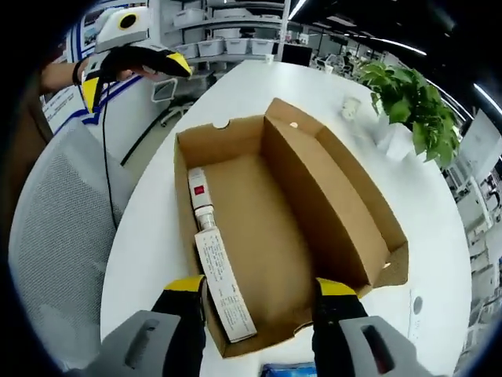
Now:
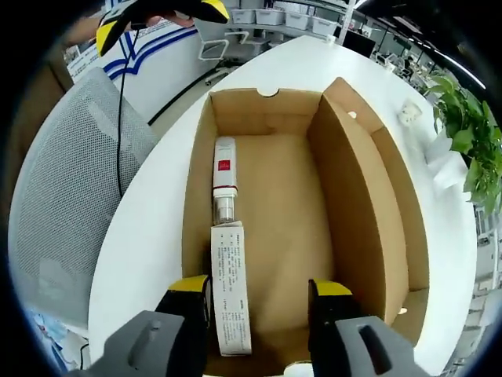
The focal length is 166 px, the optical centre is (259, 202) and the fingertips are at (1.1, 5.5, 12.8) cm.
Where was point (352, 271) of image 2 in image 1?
[326, 250]
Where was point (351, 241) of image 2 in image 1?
[315, 223]
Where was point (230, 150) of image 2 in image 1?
[201, 177]
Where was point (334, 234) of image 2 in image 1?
[302, 223]
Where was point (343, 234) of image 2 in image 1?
[308, 220]
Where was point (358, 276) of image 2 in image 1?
[333, 254]
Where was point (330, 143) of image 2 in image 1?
[280, 153]
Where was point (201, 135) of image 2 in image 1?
[177, 167]
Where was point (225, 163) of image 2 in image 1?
[199, 188]
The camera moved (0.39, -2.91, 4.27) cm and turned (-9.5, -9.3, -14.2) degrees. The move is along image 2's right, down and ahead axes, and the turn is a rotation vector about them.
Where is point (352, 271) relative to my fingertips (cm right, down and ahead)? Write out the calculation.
Same point in image 1: (326, 250)
Lens distortion: too large to triangulate
Depth by eye ≈ 14.4 cm
Right of the camera ≈ 9.8 cm
Down from the camera ≈ 7.3 cm
From the fingertips = (right, down, depth) - fingertips = (9.8, 7.3, 14.4) - (1.1, 5.5, 12.8) = (8.7, 1.8, 1.6) cm
Would the fingertips close on that exact spot? no
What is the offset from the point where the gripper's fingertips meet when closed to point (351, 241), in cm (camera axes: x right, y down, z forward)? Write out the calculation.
Same point in image 1: (315, 223)
Lens distortion: too large to triangulate
Depth by eye ≈ 15.3 cm
Right of the camera ≈ 9.7 cm
Down from the camera ≈ 4.1 cm
From the fingertips = (right, down, depth) - fingertips = (9.7, 4.1, 15.3) - (1.1, 5.5, 12.8) = (8.6, -1.4, 2.5) cm
Would the fingertips close on that exact spot? no
